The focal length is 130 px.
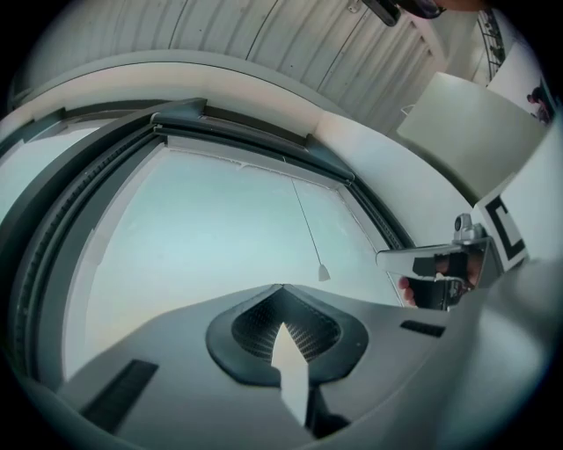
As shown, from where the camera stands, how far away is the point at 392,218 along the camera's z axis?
425mm

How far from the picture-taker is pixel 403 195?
0.416 meters

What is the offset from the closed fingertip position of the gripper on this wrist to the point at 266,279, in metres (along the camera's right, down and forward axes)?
(-0.034, 0.041, 0.103)

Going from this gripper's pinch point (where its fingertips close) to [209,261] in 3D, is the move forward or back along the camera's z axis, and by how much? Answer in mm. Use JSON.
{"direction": "forward", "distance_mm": 83}

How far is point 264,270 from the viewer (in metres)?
0.223

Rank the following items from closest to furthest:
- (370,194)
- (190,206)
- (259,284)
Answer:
(259,284)
(190,206)
(370,194)

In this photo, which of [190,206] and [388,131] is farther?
[388,131]

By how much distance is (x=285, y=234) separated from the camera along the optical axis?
0.993ft

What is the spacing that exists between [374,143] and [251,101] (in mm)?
878

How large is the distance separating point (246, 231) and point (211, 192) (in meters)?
0.134

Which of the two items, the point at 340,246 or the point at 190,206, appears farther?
the point at 340,246

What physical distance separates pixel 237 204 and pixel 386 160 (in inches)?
25.65

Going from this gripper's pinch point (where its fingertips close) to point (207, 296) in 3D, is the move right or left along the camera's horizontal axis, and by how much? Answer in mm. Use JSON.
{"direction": "left", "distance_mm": 112}

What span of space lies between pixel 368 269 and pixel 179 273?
45.1 cm

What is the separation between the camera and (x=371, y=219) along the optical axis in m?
0.464

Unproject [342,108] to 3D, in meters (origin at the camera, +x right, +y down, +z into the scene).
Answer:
(0.650, -1.227, 1.081)

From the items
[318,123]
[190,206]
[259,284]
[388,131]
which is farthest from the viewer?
[388,131]

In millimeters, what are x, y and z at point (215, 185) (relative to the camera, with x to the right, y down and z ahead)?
(-169, -98, 314)

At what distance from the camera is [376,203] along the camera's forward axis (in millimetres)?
485

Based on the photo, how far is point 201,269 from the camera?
179 mm

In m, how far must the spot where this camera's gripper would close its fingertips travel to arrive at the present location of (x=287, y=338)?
0.120

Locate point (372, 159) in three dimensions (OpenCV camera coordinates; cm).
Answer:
(45.0, -31.6, 54.7)

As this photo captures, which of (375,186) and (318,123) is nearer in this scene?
(375,186)

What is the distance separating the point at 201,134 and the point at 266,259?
0.386 m

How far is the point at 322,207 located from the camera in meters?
0.463

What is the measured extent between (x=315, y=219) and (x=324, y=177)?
270 mm

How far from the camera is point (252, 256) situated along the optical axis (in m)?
0.231
